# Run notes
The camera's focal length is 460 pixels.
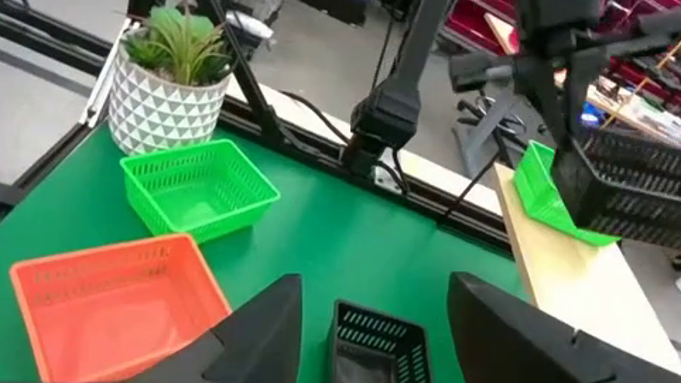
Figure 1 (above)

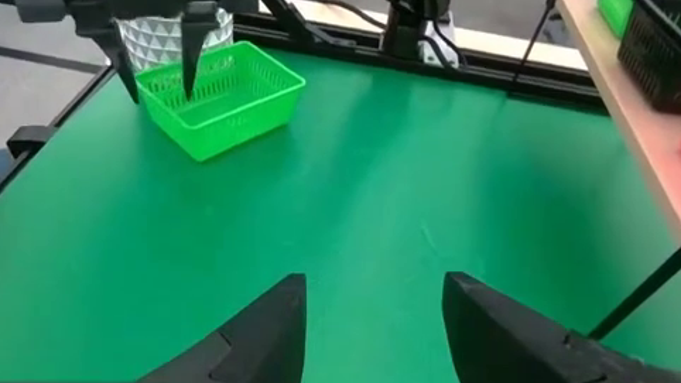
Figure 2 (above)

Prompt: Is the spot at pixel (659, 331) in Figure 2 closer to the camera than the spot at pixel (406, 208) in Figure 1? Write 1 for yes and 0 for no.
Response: 1

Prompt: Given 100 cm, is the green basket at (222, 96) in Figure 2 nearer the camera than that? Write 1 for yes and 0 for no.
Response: 1

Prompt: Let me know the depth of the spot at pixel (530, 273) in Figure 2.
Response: 42.2 cm

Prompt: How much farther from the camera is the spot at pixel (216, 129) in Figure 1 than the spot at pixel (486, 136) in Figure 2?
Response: 11.4 cm

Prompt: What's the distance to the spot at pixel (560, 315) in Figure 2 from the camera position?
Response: 39.2 cm

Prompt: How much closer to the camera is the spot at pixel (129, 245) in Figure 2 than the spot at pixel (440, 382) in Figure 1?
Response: 13.2 cm

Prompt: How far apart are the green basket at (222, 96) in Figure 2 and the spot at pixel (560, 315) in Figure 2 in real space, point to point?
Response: 42.8 cm

